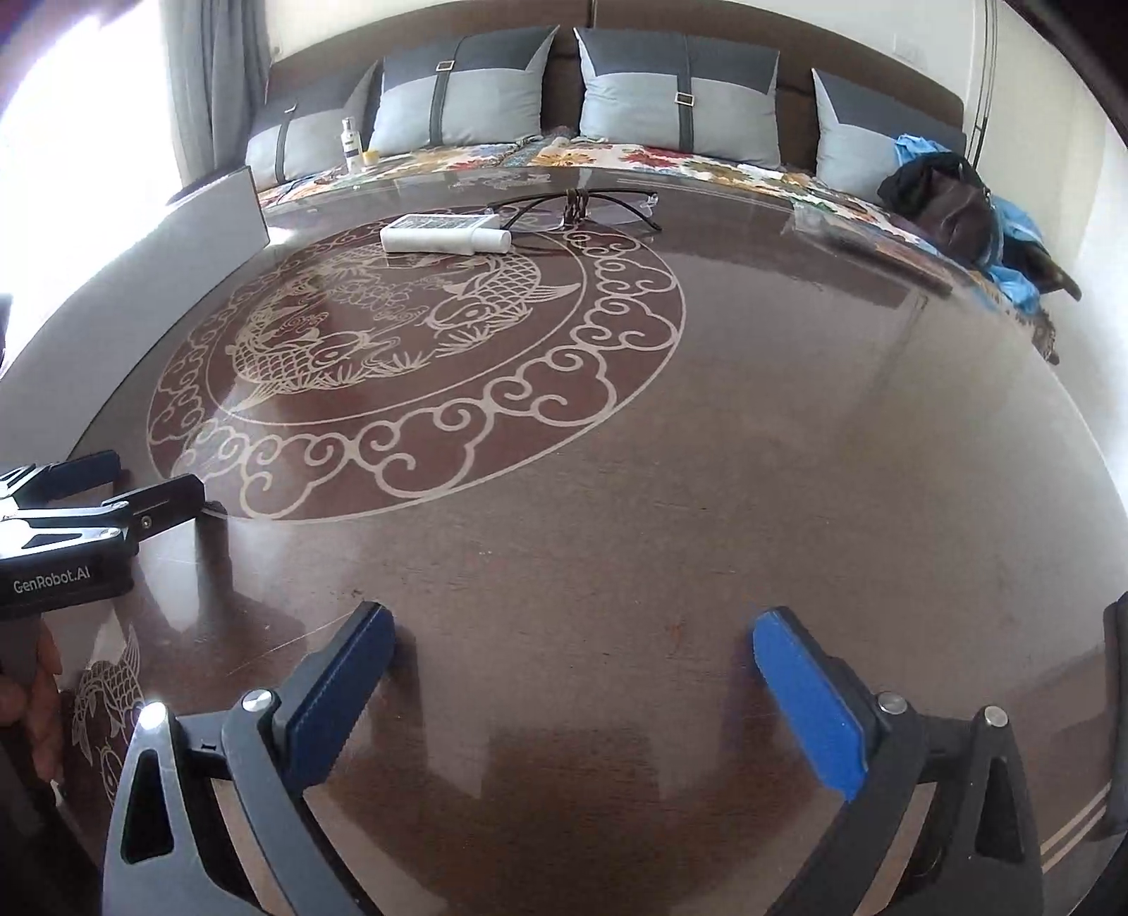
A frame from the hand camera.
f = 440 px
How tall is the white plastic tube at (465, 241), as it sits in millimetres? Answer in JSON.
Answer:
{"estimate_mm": 15}
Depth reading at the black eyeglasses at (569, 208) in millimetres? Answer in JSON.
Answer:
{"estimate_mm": 282}
